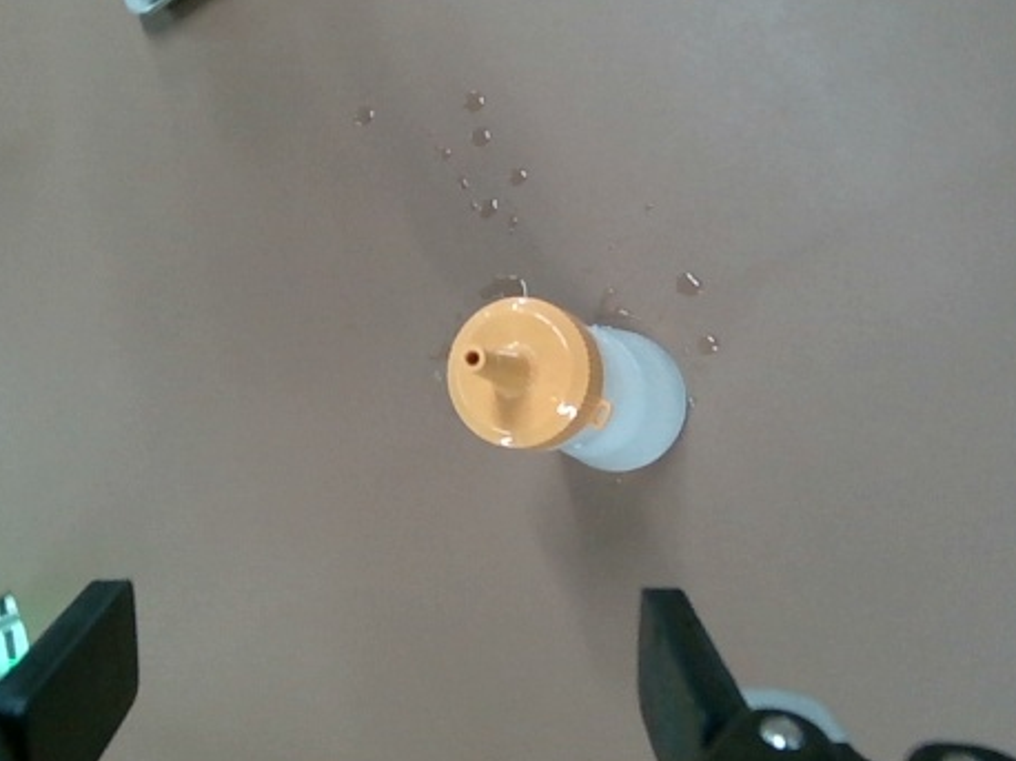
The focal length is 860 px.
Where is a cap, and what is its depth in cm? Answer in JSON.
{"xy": [522, 367], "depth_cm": 29.3}
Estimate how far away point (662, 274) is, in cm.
44.7
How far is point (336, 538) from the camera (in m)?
0.494
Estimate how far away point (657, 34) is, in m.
0.472
